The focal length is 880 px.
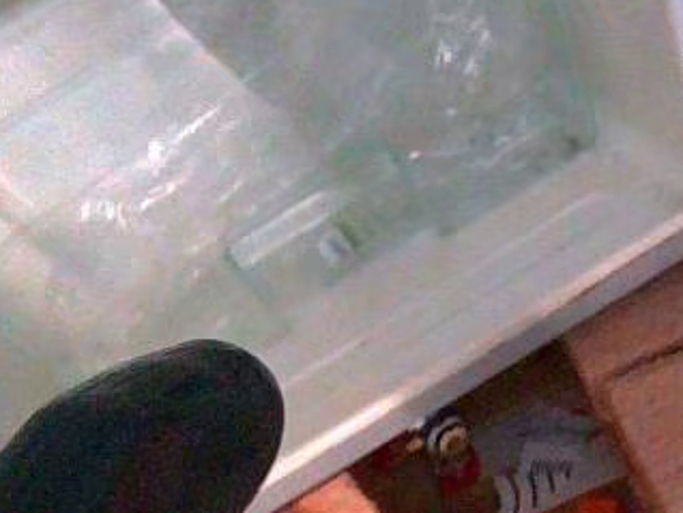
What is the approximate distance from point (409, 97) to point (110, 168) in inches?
6.49

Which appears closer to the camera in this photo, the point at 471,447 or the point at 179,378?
the point at 179,378

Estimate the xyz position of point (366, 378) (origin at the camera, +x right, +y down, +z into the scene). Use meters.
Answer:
(0.014, 0.071, 0.499)

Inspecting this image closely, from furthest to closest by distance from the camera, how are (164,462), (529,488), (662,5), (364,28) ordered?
1. (529,488)
2. (364,28)
3. (662,5)
4. (164,462)

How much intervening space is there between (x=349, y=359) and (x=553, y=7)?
0.759 ft

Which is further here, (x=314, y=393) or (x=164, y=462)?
(x=314, y=393)

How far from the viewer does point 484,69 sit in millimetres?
495

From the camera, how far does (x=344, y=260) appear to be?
547 millimetres

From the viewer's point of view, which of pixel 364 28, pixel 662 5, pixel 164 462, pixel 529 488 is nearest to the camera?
pixel 164 462

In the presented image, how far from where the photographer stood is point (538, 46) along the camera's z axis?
0.49m

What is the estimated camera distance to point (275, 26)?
45.3cm

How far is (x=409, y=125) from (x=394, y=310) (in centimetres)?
10.9

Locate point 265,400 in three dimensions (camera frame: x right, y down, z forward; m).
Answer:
(-0.009, 0.017, 0.102)

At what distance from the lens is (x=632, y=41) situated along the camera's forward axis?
17.50 inches

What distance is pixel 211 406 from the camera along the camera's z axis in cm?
8.9

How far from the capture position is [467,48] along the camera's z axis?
485 millimetres

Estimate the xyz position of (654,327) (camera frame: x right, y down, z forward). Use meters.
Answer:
(0.182, 0.041, 0.486)

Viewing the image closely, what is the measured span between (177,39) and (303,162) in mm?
95

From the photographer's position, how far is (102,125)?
0.47m

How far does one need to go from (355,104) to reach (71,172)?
155 millimetres

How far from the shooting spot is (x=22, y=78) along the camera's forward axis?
44.5 centimetres

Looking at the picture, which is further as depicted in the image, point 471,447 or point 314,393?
point 471,447
